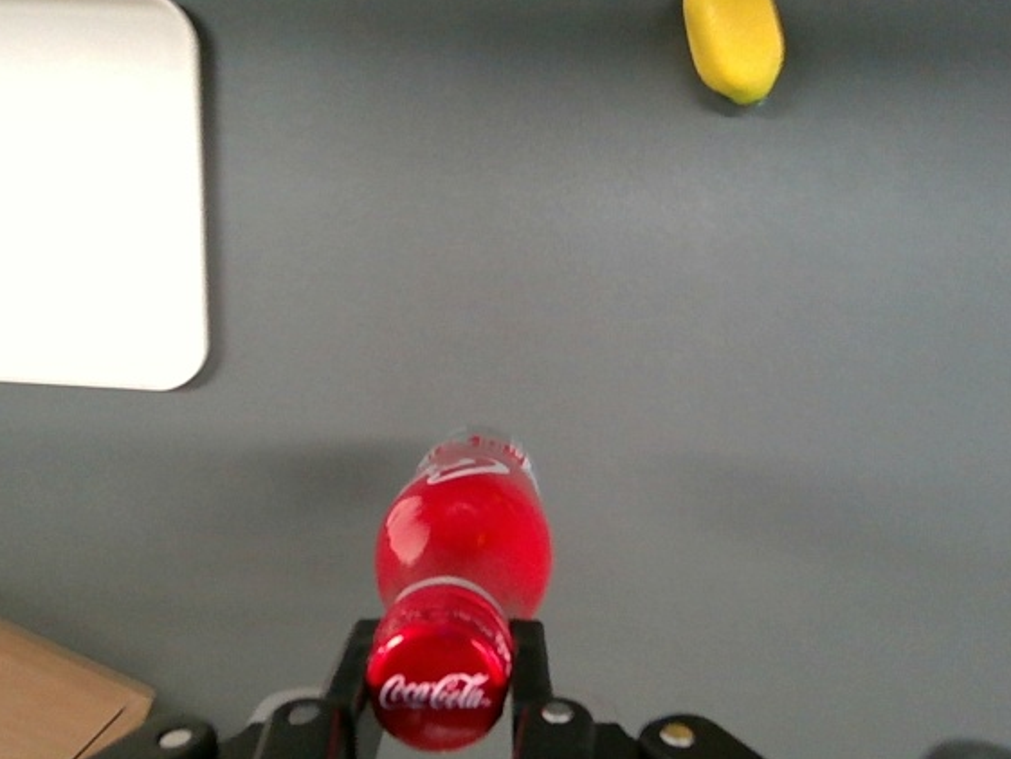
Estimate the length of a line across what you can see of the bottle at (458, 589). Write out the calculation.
Physical span: about 4.2 cm
Edge pixels: (376, 560), (530, 616)
Span in pixels = sqrt((530 - 376)^2 + (616 - 560)^2) = 164 px
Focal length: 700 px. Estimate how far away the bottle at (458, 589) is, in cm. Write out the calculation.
Depth = focal length * physical span / span in pixels = 700 * 4.2 / 164 = 17.9 cm
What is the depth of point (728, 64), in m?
0.386
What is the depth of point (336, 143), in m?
0.446
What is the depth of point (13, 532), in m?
0.510
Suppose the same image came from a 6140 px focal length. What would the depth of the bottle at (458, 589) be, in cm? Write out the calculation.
Depth = focal length * physical span / span in pixels = 6140 * 4.2 / 164 = 157.2 cm
